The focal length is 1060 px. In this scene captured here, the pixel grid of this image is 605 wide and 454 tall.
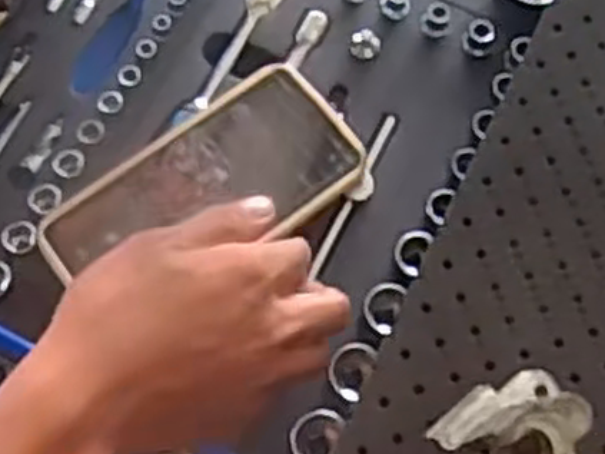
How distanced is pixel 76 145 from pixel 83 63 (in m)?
0.056

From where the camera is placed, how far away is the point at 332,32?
23.97 inches

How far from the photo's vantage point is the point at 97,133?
1.865 feet

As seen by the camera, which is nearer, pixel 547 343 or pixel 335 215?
pixel 547 343

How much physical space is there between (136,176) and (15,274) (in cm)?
8.1

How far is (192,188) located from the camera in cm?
55.3

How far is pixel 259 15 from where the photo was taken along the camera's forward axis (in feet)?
2.005

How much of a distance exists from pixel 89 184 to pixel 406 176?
0.171 m

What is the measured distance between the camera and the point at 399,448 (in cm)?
44.3

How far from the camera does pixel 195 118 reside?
1.861 ft

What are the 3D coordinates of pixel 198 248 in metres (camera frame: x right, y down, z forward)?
(-0.046, 0.009, 0.458)

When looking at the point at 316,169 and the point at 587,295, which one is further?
the point at 316,169

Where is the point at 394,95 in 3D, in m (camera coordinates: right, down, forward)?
(0.050, -0.074, 0.600)

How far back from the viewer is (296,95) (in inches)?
22.63

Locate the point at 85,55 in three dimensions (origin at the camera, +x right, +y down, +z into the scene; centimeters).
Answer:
(-12.5, -9.9, 59.6)

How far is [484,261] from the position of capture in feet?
1.564

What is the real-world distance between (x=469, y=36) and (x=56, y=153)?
0.787 ft

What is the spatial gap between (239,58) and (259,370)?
212 millimetres

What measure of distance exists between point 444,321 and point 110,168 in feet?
0.664

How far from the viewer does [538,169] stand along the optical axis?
49.3 centimetres
